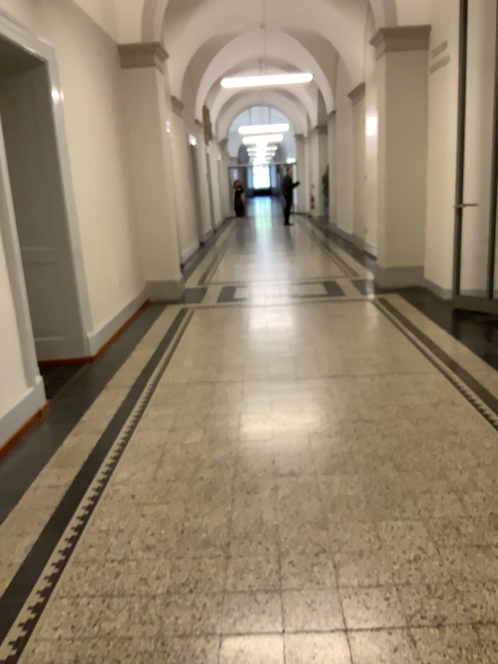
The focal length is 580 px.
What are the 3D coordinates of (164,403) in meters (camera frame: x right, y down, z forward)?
(-0.55, 0.47, 3.84)

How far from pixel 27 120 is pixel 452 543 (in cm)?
412

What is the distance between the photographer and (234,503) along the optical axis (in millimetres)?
2606

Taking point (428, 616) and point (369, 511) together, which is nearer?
point (428, 616)

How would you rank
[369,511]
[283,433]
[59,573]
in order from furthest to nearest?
[283,433] → [369,511] → [59,573]

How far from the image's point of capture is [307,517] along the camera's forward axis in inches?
97.2

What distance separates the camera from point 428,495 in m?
2.58

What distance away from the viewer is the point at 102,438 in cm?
335

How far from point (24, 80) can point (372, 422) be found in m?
3.57

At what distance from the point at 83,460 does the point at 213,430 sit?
0.74 meters

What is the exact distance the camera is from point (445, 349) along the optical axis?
4649mm

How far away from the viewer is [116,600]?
6.67 ft

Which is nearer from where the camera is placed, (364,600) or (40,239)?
(364,600)

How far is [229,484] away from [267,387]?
132 cm

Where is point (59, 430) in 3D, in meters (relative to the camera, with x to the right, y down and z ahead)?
(-1.14, 0.59, 3.51)

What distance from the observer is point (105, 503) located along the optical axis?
8.77 ft

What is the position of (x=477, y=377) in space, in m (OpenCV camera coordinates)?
(1.57, 0.31, 4.00)

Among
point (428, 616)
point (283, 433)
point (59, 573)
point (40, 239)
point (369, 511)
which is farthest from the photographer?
point (40, 239)

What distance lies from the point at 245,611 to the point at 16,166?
381cm

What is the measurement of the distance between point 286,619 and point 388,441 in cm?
142

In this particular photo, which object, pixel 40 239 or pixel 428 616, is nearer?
pixel 428 616

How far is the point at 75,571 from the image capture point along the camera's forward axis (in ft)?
7.25

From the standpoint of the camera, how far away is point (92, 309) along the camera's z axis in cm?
500
